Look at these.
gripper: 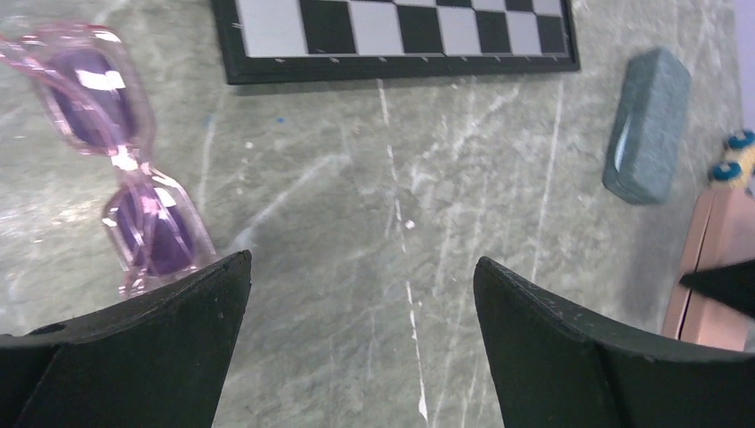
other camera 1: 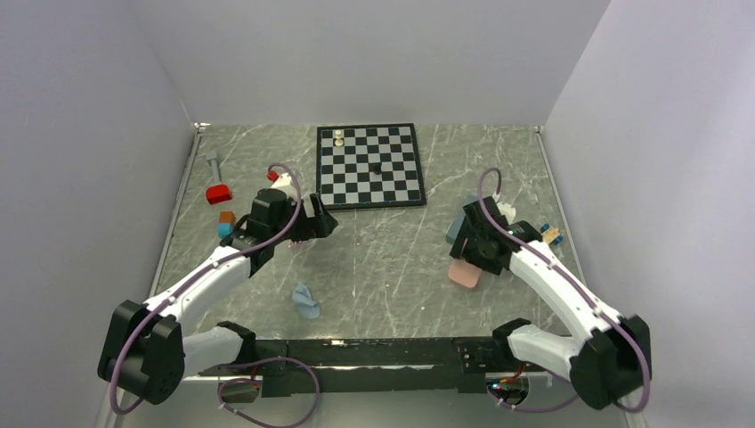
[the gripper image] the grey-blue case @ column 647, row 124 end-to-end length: 16.7 centimetres
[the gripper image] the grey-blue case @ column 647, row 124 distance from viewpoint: 38.2 centimetres
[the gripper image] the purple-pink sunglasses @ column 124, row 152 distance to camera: 20.3 centimetres
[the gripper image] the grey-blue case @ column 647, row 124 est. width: 7.5 centimetres
